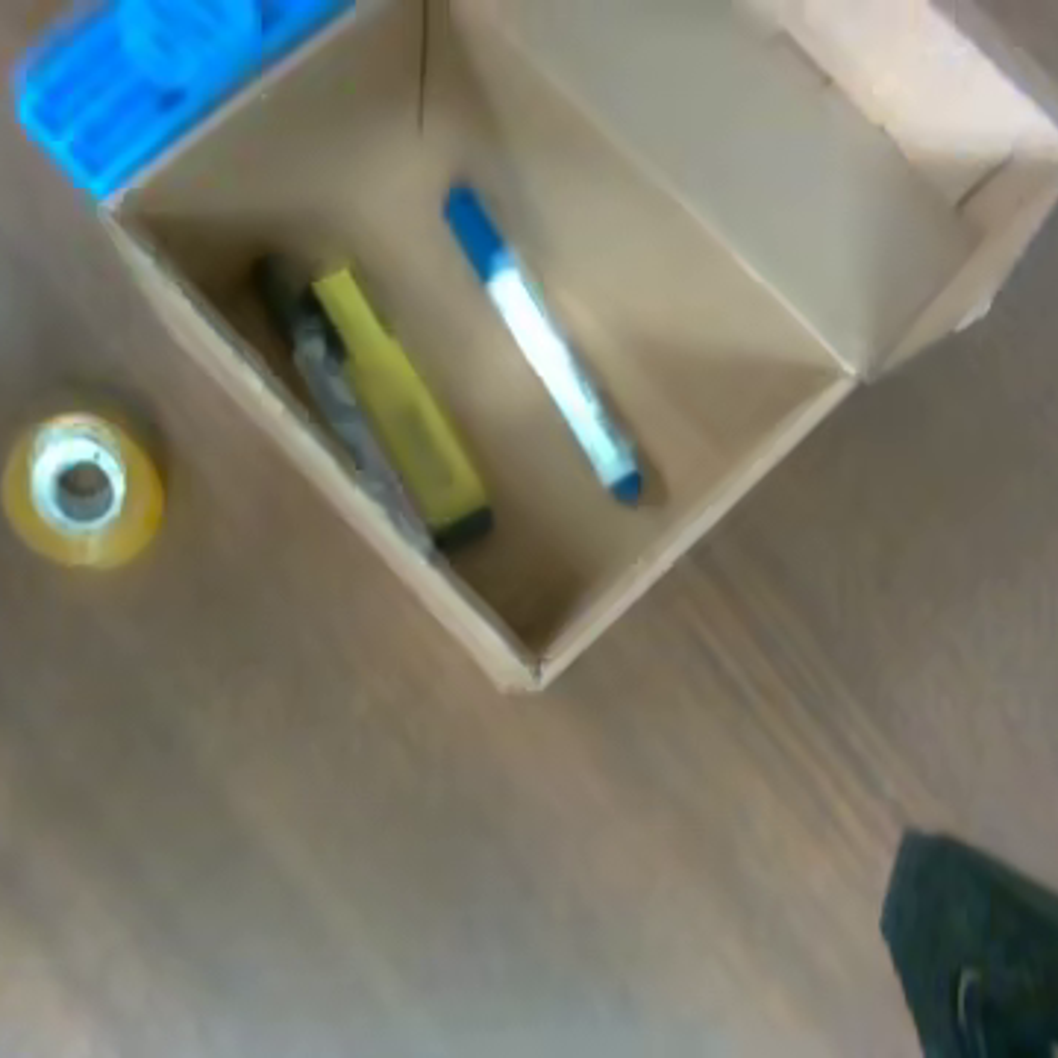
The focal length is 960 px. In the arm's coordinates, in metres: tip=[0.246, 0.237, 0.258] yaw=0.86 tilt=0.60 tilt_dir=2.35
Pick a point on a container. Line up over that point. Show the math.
Container: at (686, 177)
Spot straight below the gripper: (401, 736)
Gap right in the picture ≈ 0.084 m
Gap up in the picture ≈ 0.175 m
Picture right, in the arm's axes = (cos(yaw), sin(yaw)) = (cos(0.86), sin(0.86)) = (0.652, 0.758)
Picture up, in the arm's axes = (-sin(yaw), cos(yaw)) = (-0.758, 0.652)
Move = gap right × picture right + gap up × picture up = 0.084 × (0.652, 0.758) + 0.175 × (-0.758, 0.652) = (-0.078, 0.178) m
Target = tip + move = (0.246, 0.237) + (-0.078, 0.178) = (0.168, 0.415) m
Length of the move = √((-0.078)² + 0.178²) = 0.194 m
Lined up before the move (within 0.02 m)? 0.194 ≥ 0.02, so no
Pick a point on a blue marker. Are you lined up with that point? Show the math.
Blue marker: at (542, 348)
Spot straight below the gripper: (401, 736)
Gap right in the picture ≈ 0.053 m
Gap up in the picture ≈ 0.151 m
Picture right, in the arm's axes = (cos(yaw), sin(yaw)) = (cos(0.86), sin(0.86)) = (0.652, 0.758)
Picture up, in the arm's axes = (-sin(yaw), cos(yaw)) = (-0.758, 0.652)
Move = gap right × picture right + gap up × picture up = 0.053 × (0.652, 0.758) + 0.151 × (-0.758, 0.652) = (-0.080, 0.139) m
Target = tip + move = (0.246, 0.237) + (-0.080, 0.139) = (0.166, 0.376) m
Length of the move = √((-0.080)² + 0.139²) = 0.160 m
Lined up (within 0.02 m)? 0.160 ≥ 0.02, so no
